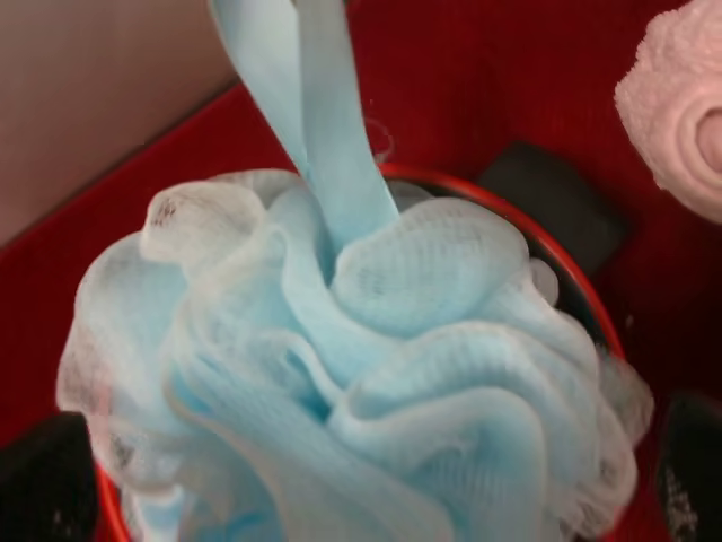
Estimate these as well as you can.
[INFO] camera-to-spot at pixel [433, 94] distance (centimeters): 27.3
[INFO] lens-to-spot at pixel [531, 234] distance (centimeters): 20.8
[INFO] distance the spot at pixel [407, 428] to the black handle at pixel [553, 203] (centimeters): 13.4
